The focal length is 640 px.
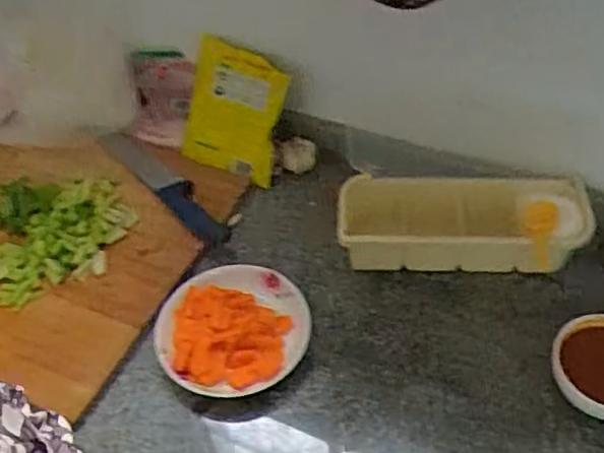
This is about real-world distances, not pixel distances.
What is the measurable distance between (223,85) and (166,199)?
0.560ft

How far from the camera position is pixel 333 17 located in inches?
24.95

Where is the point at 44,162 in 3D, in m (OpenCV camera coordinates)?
(-0.364, -0.091, 0.909)

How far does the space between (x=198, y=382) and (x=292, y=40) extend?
15.68 inches

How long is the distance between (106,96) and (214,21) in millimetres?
268

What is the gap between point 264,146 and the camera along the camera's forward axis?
879mm

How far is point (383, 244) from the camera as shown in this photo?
77.3 centimetres

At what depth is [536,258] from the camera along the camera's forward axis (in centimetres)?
77.3

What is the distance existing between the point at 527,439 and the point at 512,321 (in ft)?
0.49

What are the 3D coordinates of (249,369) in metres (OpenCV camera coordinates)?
(-0.058, 0.157, 0.708)

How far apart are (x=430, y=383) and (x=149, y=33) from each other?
0.58m

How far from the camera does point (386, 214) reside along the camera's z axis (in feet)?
2.89

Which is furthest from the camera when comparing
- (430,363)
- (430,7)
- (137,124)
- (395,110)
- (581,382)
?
(137,124)

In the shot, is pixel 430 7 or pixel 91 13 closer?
pixel 430 7

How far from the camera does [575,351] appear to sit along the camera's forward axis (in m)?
0.68

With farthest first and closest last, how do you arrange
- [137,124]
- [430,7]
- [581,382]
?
[137,124]
[581,382]
[430,7]

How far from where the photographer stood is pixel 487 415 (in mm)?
686

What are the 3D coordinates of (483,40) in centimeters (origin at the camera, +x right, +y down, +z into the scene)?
(18.7, -19.2, 66.2)

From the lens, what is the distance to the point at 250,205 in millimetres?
858

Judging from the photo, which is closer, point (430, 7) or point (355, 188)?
point (430, 7)

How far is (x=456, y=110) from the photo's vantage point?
0.80m

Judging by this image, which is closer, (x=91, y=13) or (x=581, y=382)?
(x=581, y=382)

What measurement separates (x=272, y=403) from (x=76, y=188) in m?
0.41
